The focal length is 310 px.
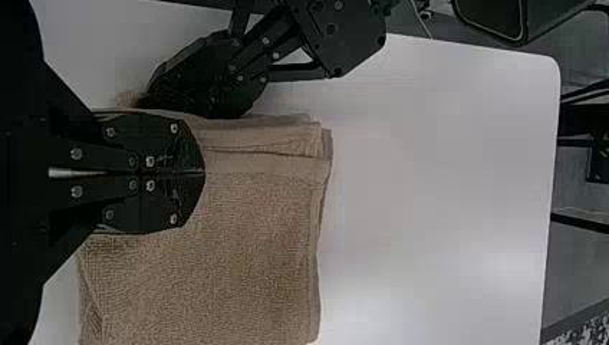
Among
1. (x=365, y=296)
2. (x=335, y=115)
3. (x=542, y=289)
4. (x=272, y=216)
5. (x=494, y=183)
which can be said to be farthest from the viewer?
(x=542, y=289)

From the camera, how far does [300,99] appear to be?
278 mm

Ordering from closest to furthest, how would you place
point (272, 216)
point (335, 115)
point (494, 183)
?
point (272, 216) < point (335, 115) < point (494, 183)

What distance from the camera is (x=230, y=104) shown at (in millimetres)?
217

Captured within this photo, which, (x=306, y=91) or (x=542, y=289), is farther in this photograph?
(x=542, y=289)

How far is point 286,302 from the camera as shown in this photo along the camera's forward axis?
0.27 m

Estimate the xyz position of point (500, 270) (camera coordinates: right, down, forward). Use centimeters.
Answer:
(27.2, 14.2, 44.0)

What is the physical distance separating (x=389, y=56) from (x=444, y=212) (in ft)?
0.64

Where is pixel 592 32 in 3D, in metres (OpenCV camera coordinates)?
(1.854, -0.908, 2.031)

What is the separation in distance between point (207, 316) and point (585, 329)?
3.41m

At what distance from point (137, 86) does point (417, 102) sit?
26.7 cm

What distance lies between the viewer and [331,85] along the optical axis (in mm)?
290

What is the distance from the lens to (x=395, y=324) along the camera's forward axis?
1.183 ft

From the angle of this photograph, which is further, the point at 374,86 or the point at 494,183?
the point at 494,183

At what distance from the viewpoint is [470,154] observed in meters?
0.38

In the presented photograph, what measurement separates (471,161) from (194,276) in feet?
1.11

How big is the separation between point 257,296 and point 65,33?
0.23 meters

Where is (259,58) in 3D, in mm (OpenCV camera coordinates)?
(-31, -71, 196)

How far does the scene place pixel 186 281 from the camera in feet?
0.76

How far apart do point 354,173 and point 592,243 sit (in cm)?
303.9

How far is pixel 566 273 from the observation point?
226.2 cm

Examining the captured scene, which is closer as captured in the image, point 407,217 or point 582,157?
point 407,217

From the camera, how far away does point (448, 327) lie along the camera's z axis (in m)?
0.40
